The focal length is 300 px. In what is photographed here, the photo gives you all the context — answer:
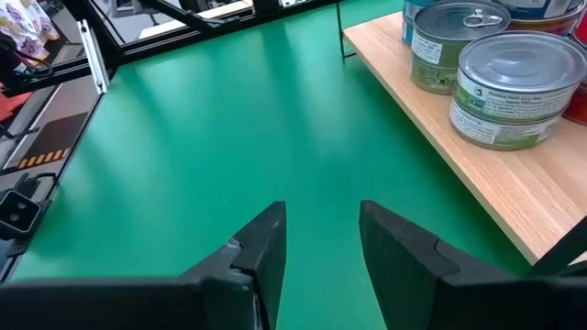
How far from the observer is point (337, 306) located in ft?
0.810

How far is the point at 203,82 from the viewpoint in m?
0.541

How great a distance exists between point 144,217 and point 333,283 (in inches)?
9.21

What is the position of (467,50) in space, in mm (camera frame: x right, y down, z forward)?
(153, -99, 260)

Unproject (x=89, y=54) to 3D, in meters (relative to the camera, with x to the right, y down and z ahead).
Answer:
(-0.440, -0.237, 0.641)

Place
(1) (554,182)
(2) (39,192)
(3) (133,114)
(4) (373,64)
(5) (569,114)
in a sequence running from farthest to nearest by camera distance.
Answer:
(3) (133,114) → (2) (39,192) → (4) (373,64) → (5) (569,114) → (1) (554,182)

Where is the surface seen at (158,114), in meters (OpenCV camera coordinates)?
(-0.226, -0.084, 0.500)

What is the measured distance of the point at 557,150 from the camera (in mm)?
247

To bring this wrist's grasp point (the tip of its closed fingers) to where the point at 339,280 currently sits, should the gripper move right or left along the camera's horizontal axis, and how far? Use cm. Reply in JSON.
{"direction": "right", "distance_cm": 3.0}

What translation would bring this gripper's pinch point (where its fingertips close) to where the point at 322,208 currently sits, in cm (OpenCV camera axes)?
(2.0, 2.7, 20.1)

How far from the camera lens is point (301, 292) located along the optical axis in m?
0.260

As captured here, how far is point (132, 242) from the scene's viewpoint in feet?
1.095

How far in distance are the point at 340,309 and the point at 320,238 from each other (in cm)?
6.6

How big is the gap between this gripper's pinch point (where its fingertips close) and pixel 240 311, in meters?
0.062

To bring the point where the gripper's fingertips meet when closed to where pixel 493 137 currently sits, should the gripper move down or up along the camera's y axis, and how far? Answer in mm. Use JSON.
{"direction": "up", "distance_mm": 41}

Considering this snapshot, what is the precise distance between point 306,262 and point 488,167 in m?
0.178

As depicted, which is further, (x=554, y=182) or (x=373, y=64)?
(x=373, y=64)

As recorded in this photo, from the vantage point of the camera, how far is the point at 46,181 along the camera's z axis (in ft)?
1.472

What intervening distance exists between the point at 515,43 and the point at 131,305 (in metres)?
0.326

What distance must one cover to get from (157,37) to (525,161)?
2.495ft

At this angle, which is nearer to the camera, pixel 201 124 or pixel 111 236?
pixel 111 236

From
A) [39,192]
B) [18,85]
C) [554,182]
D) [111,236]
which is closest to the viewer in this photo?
[554,182]

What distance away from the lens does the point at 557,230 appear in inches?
8.13

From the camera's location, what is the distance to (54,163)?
47.5 centimetres

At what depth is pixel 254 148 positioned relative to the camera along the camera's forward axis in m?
0.389

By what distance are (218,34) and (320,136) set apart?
442 mm

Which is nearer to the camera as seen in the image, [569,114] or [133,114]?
[569,114]
